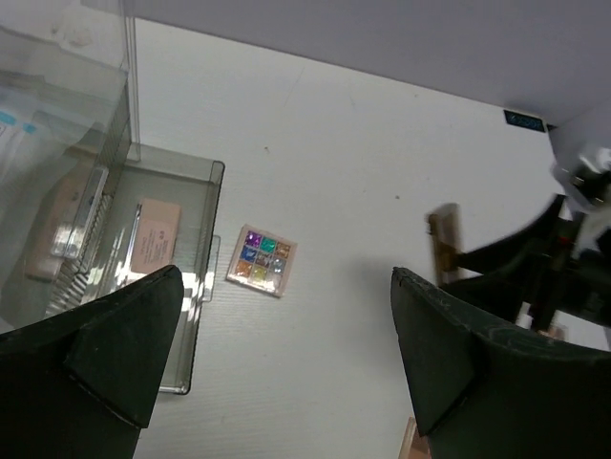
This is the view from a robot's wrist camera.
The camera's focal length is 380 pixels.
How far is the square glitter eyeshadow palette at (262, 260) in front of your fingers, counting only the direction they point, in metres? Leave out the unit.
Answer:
0.18
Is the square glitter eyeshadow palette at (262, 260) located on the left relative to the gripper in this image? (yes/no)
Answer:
yes
